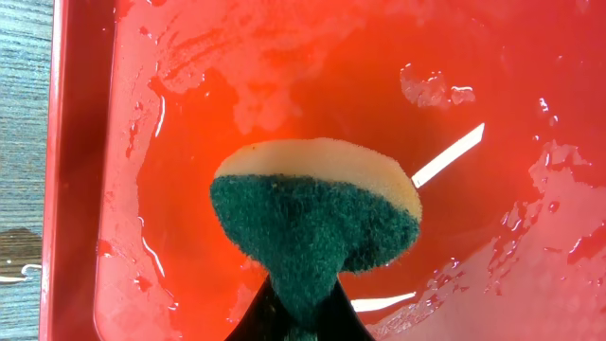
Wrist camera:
hey which is further back, the green-and-yellow sponge near column 317, row 205 or the surface at column 93, row 296
Tell me briefly.

The surface at column 93, row 296, I'd say.

What depth would a depth sensor at the camera report for the surface at column 528, row 88? [centimetres] Answer in a sentence.

It's about 17.5cm away.

What's the depth of the surface at column 19, row 46 in this frame? [centimetres] Tell me briefly.

Maybe 11.5cm.

Could you work out the distance between the surface at column 365, row 56 and the green-and-yellow sponge near column 317, row 205? [centimetres] Tell me briefly.

10.4cm

Tell me the distance from the viewpoint to the surface at column 365, row 56. [centimetres] Answer in a sentence.

That's 14.7cm.

How far does the surface at column 537, row 155 lie from the point of view of this shot? [centimetres] Answer in a sentence.

I'd say 18.7cm.

Quick one: depth of the surface at column 99, row 322? [centimetres] Tell me briefly.

Roughly 14.0cm from the viewpoint.

